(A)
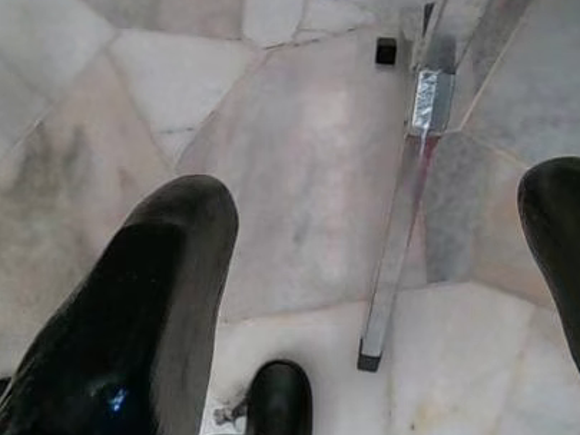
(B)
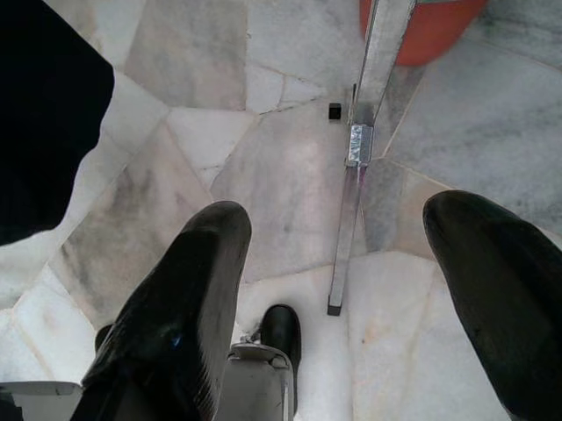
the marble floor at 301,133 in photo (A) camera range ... 683mm.
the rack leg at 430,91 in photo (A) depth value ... 320mm.
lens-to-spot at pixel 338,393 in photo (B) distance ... 616mm.
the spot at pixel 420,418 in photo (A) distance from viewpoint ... 639mm.
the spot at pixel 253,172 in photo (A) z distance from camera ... 685mm.
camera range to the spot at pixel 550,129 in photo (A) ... 653mm.
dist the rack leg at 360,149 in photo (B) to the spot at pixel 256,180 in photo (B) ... 367mm.
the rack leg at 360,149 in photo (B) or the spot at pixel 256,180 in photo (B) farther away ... The spot at pixel 256,180 in photo (B).
